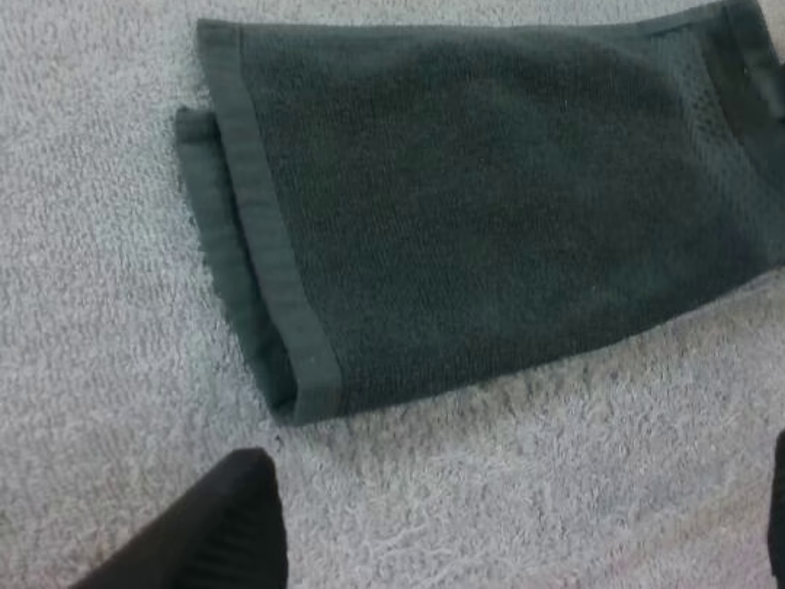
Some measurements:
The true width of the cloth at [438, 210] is 140 mm.
